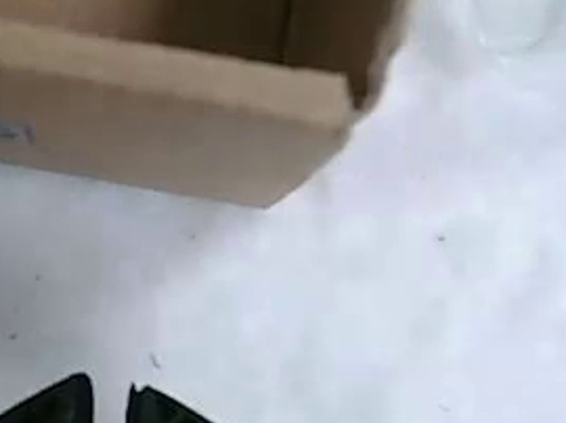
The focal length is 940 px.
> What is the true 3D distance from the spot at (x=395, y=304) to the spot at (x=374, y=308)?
0.4 cm.
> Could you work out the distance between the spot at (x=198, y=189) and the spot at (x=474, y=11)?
5.9 cm.
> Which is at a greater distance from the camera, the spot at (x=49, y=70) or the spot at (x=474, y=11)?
The spot at (x=474, y=11).
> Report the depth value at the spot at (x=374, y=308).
16.8 cm.
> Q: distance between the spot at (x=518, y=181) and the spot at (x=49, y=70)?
10.2 cm.
